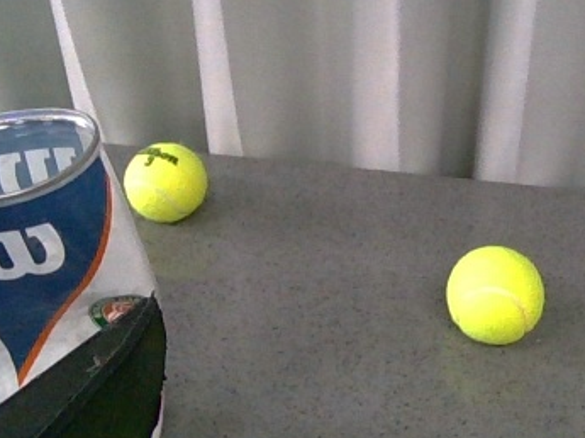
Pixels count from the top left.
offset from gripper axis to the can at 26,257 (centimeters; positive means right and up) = [-15, -10]
